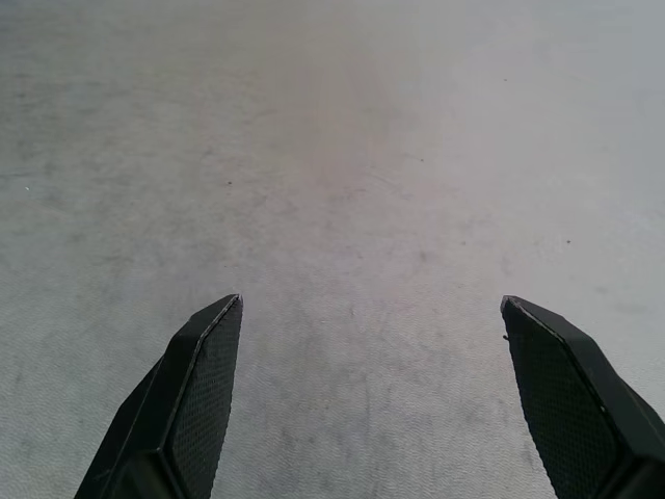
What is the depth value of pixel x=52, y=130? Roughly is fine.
21 centimeters
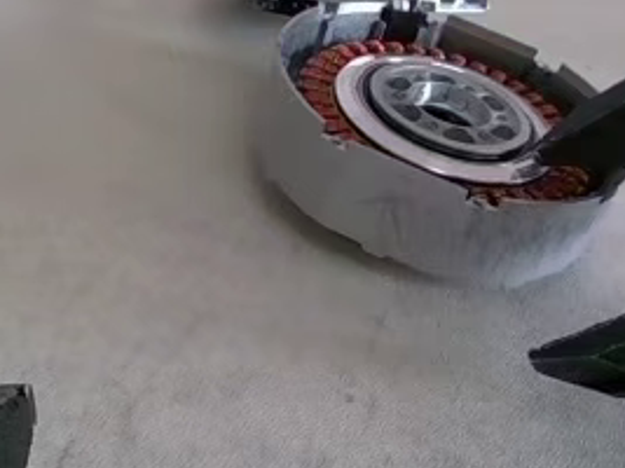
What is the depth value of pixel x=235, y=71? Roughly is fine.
29 centimeters
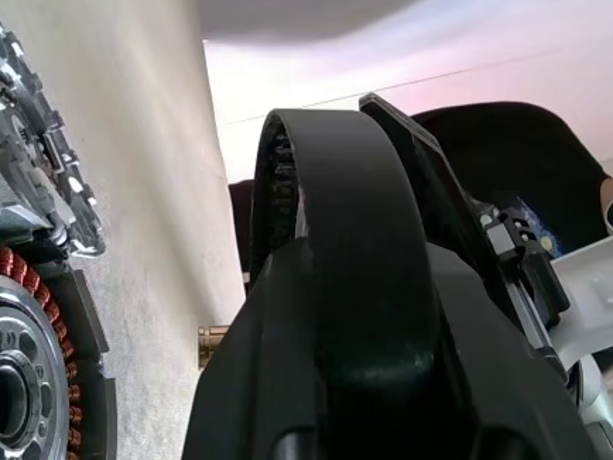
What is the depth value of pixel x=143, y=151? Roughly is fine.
35 centimeters
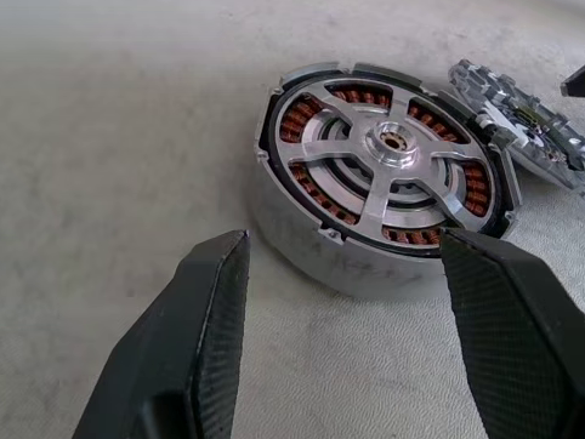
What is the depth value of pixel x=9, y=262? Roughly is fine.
13 centimeters
